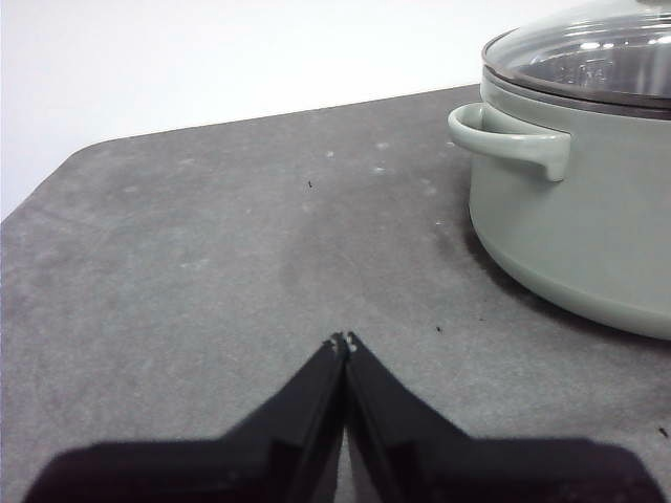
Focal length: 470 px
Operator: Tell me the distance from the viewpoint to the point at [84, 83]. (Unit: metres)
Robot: 0.693 m
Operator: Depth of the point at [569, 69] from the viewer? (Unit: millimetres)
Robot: 346 mm
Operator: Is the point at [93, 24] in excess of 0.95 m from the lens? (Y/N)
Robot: N
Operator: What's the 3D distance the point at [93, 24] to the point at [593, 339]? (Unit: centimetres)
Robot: 71.9 cm
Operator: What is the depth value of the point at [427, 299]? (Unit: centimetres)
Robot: 33.0 cm
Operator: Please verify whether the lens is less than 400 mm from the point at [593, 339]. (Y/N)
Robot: Y
